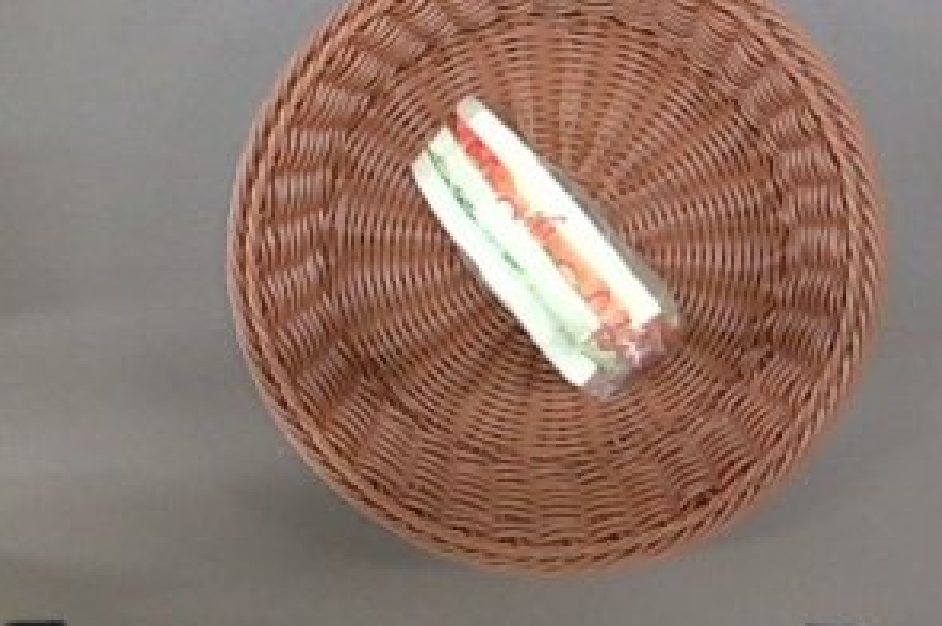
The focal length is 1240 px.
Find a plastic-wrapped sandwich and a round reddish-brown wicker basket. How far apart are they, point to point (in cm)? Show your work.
Plastic-wrapped sandwich: at (598, 311), depth ≈ 49.3 cm
Round reddish-brown wicker basket: at (640, 62), depth ≈ 58.5 cm
Offset in the image plane ≈ 11.5 cm
Depth offset = 58.5 − 49.3 = 9.2 cm
Distance = √(offset in the image plane² + depth offset²) = √(11.5² + 9.2²) = 14.7 cm
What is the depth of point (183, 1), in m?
0.593
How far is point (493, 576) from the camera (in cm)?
63.3
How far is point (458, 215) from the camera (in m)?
0.543
